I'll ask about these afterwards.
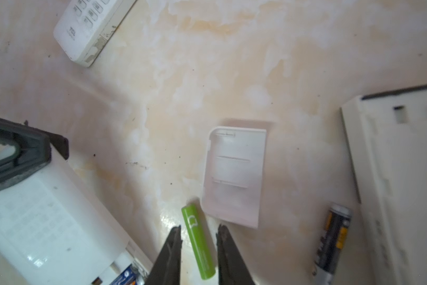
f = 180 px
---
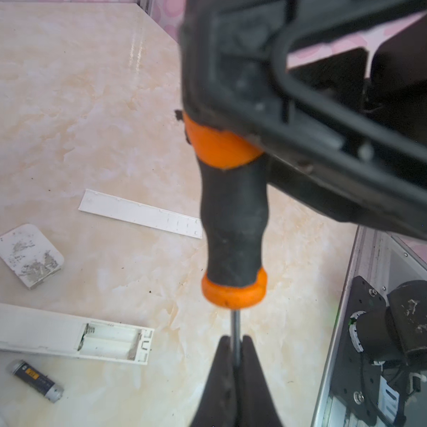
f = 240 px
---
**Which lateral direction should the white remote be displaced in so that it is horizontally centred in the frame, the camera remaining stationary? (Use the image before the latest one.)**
right

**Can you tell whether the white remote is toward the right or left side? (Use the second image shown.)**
left

